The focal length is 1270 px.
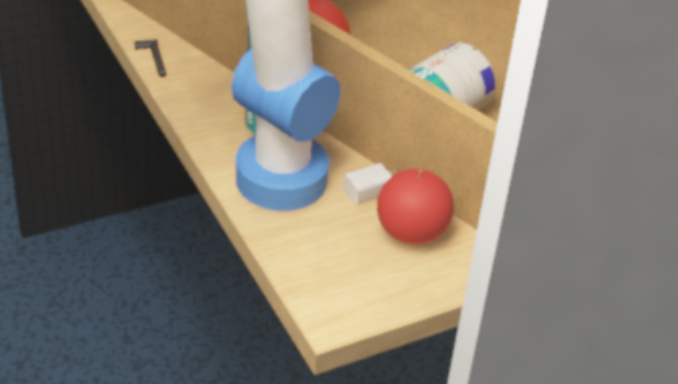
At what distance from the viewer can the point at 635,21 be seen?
2.190 feet

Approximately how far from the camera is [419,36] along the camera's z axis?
1468 mm

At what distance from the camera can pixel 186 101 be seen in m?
1.347

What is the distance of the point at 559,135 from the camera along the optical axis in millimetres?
698

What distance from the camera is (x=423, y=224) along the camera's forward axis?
1.161m

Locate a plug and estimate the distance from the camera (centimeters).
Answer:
[366,183], 123.0 centimeters

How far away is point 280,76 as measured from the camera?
44.66 inches

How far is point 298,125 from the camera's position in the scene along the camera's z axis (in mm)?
1157
